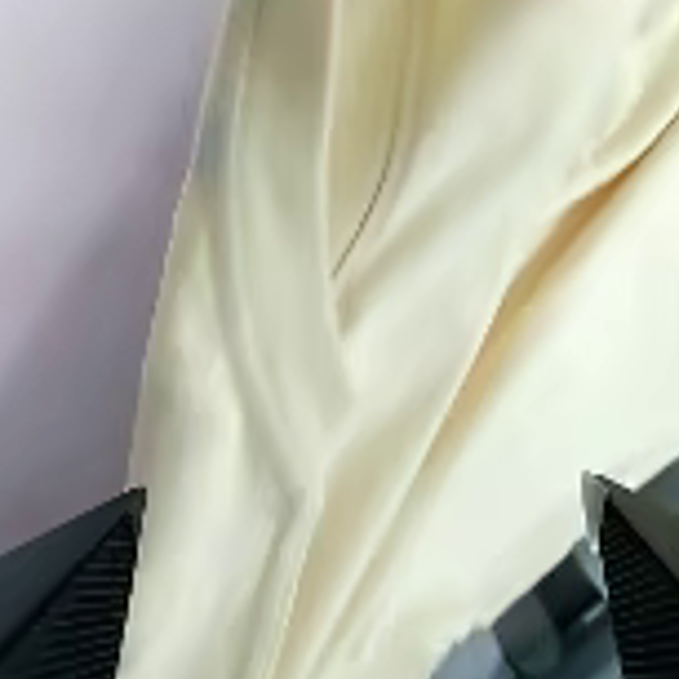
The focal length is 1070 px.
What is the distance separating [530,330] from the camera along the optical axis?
0.432 m

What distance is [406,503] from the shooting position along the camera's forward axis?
16.11 inches

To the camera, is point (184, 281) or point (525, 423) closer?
point (184, 281)

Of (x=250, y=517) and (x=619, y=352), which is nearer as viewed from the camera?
(x=250, y=517)

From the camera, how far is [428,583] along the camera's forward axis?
17.62 inches

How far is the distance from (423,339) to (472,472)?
95 mm

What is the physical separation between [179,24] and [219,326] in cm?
8.6

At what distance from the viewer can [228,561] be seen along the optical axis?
34.4cm

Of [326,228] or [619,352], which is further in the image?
[619,352]

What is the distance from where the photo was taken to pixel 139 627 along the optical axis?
32.3cm

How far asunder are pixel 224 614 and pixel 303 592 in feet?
0.129

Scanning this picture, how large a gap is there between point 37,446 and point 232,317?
0.068m

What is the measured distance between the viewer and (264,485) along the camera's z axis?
0.344m

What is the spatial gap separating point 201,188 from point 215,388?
62mm

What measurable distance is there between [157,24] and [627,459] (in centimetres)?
37.9

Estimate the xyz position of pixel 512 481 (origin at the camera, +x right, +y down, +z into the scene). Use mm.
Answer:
(76, 63, 467)

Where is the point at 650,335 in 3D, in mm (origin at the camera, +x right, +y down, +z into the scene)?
(149, -2, 510)

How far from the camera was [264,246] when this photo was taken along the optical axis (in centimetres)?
30.4

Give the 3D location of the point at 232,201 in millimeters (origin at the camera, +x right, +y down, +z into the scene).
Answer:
(-29, -37, 291)

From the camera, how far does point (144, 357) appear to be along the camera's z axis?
0.286 m

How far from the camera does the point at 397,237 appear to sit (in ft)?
1.126
